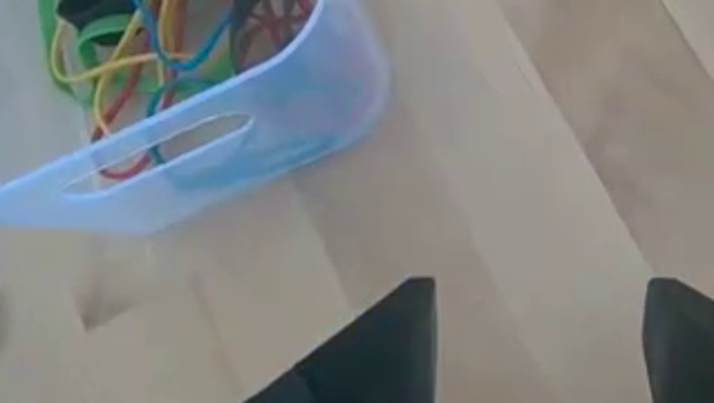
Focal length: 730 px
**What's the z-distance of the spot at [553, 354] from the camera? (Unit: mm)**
Its depth is about 220mm.

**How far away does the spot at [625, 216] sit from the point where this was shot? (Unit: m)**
Close to 0.222m.

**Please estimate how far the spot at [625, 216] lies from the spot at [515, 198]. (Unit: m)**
Looks like 0.036m.

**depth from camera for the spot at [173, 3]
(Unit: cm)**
It's 27.4cm away.

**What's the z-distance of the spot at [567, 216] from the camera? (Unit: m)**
0.228m from the camera.

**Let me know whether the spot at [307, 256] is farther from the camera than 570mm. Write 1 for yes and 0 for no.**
0

